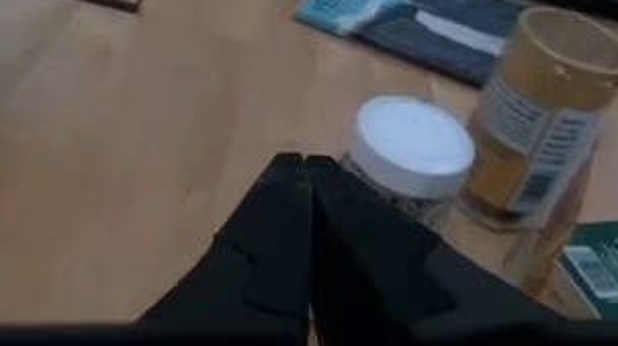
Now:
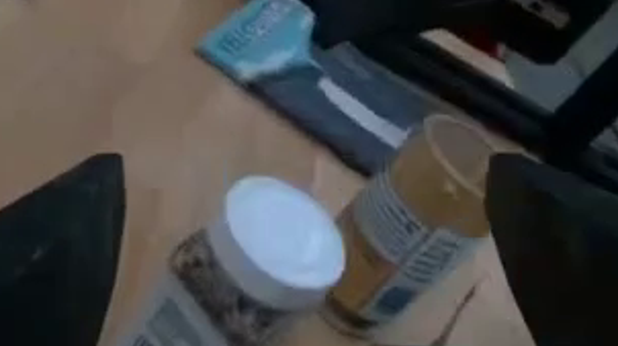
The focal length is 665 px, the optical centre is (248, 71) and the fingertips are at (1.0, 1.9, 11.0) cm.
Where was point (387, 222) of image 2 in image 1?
[509, 117]
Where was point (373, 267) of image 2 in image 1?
[508, 161]
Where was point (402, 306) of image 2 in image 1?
[545, 190]
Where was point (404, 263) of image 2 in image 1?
[535, 150]
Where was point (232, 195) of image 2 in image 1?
[361, 120]
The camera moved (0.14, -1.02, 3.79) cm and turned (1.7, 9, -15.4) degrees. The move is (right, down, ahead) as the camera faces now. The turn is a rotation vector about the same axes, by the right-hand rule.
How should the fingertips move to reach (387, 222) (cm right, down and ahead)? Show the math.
Match in image 1: (509, 117)
Lens distortion: small
Without the rotation = (509, 117) rotated by (-1.7, -9, 15.4) degrees = (374, 186)
Shift in y = 186 - 222 = -36 px
Pixels from centre = 186 - 71 = 115 px
Depth = (focal length · move down - pixels from centre · move ahead) / shift = (665 · (-1.02) - 115 · 3.79) / (-36) = (-678.3 - 435.85) / (-36) = -1114.15 / (-36) = 30.9 cm
Right of the camera = (x - centre x) · depth / focal length = (387 - 248) · 30.9 / 665 = 6.5 cm
Down from the camera = (y - centre y) · depth / focal length = (222 - 71) · 30.9 / 665 = 7.0 cm
From the fingertips = (right, down, depth) - fingertips = (6.5, 7.0, 30.9) - (1.0, 1.9, 11.0) = (5.5, 5.1, 19.9) cm
Would the fingertips close on that exact spot? no
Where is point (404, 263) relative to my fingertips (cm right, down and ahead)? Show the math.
Match in image 1: (535, 150)
Lens distortion: small
Without the rotation = (535, 150) rotated by (-1.7, -9, 15.4) degrees = (389, 222)
Shift in y = 222 - 263 = -41 px
Pixels from centre = 222 - 71 = 151 px
Depth = (focal length · move down - pixels from centre · move ahead) / shift = (665 · (-1.02) - 151 · 3.79) / (-41) = (-678.3 - 572.29) / (-41) = -1250.59 / (-41) = 30.5 cm
Right of the camera = (x - centre x) · depth / focal length = (404 - 248) · 30.5 / 665 = 7.2 cm
Down from the camera = (y - centre y) · depth / focal length = (263 - 71) · 30.5 / 665 = 8.8 cm
From the fingertips = (right, down, depth) - fingertips = (7.2, 8.8, 30.5) - (1.0, 1.9, 11.0) = (6.2, 6.9, 19.5) cm
Would the fingertips close on that exact spot? no
